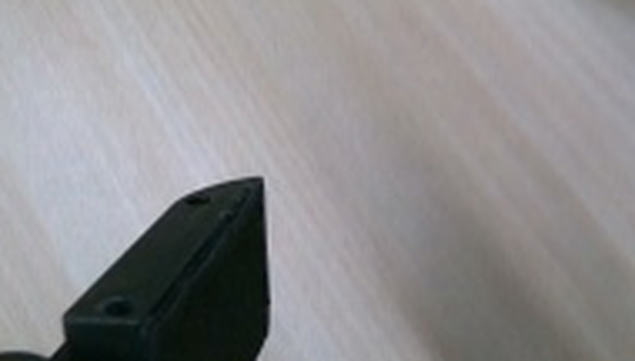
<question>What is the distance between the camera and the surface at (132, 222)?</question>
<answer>15.9 cm</answer>
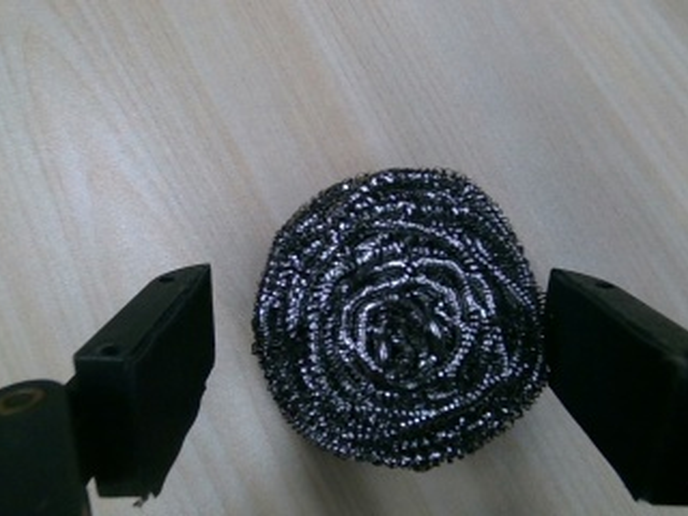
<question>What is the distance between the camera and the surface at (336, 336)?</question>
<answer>8.4 cm</answer>
